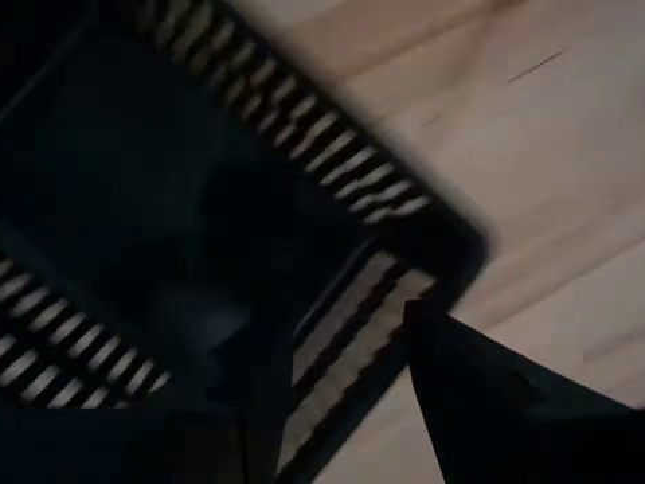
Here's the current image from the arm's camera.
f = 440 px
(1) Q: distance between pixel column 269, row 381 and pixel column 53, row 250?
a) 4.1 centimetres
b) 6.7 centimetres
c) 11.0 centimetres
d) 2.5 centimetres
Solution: c
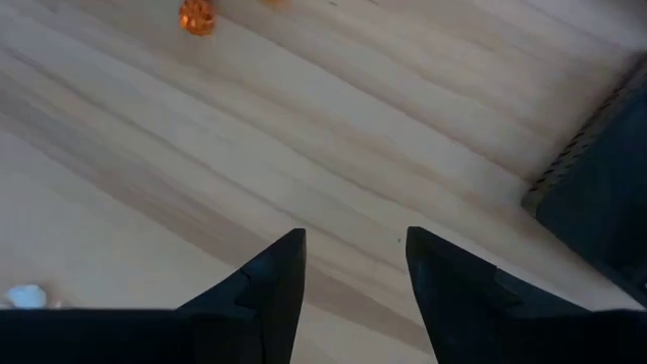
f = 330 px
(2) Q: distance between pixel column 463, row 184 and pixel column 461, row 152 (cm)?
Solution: 2.0 centimetres
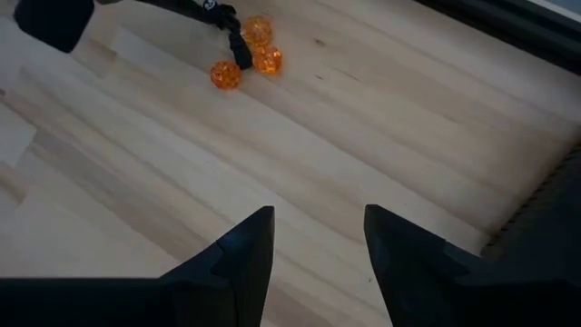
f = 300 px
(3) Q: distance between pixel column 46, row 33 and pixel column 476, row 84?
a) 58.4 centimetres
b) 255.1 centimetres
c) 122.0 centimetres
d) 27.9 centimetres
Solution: d
